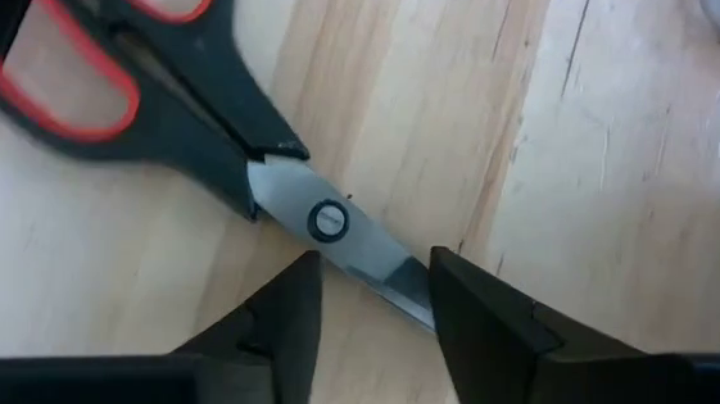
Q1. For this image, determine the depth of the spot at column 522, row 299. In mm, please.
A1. The spot at column 522, row 299 sits about 77mm away.

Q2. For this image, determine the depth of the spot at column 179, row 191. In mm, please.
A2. The spot at column 179, row 191 sits about 104mm away.

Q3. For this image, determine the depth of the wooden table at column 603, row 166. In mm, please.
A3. The wooden table at column 603, row 166 sits about 121mm away.

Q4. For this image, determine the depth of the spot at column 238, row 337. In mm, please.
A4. The spot at column 238, row 337 sits about 62mm away.

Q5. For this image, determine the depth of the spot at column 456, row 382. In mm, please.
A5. The spot at column 456, row 382 sits about 90mm away.

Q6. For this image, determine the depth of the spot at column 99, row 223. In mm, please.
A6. The spot at column 99, row 223 sits about 100mm away.

